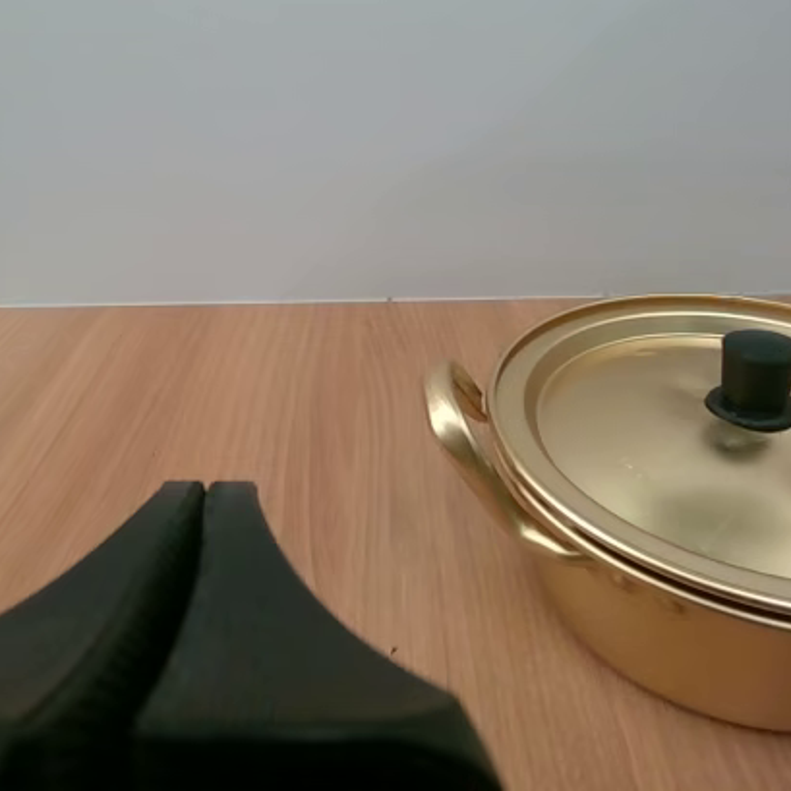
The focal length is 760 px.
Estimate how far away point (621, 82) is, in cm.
42.2
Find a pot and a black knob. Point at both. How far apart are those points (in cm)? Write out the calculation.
Pot: pixel (683, 453), depth ≈ 23.6 cm
Black knob: pixel (755, 399), depth ≈ 23.8 cm
Offset in the image plane ≈ 3.0 cm
Depth offset = 23.8 - 23.6 = 0.2 cm
Distance = sqrt(offset in the image plane^2 + depth offset^2) = sqrt(3.0^2 + 0.2^2) = 3.0 cm
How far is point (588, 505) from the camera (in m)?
0.222
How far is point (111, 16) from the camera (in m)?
0.438
